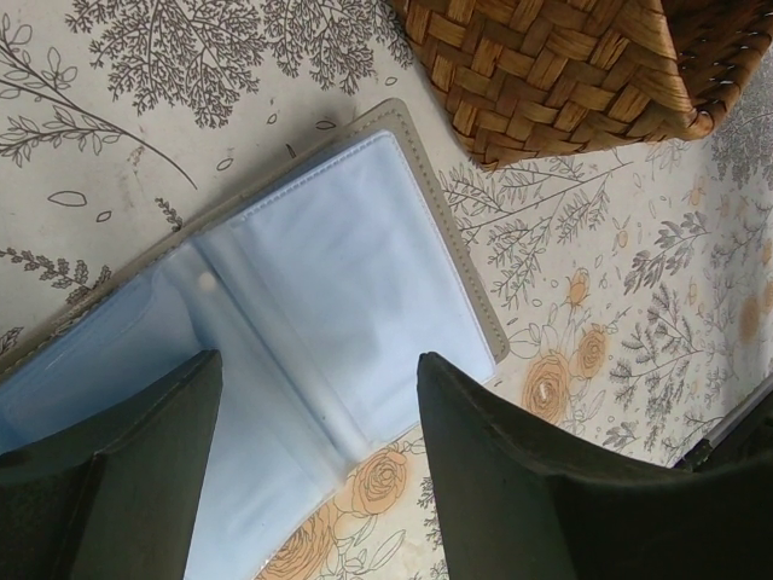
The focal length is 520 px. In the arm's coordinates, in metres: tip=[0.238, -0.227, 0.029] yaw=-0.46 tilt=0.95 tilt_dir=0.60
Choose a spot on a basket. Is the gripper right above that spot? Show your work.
Basket: pixel (568, 77)
Spot straight below the gripper: (292, 352)
Gap right in the image ≈ 0.067 m
Gap up in the image ≈ 0.083 m
Image right, in the arm's axes = (cos(yaw), sin(yaw)) = (cos(-0.46), sin(-0.46)) = (0.896, -0.444)
Image up, in the arm's axes = (-sin(yaw), cos(yaw)) = (0.444, 0.896)
Move = gap right × image right + gap up × image up = 0.067 × (0.896, -0.444) + 0.083 × (0.444, 0.896) = (0.097, 0.045) m
Goal = tip + move = (0.238, -0.227) + (0.097, 0.045) = (0.335, -0.182) m
Distance to move = √(0.097² + 0.045²) = 0.107 m
Lined up (within 0.02 m)? 0.107 ≥ 0.02, so no
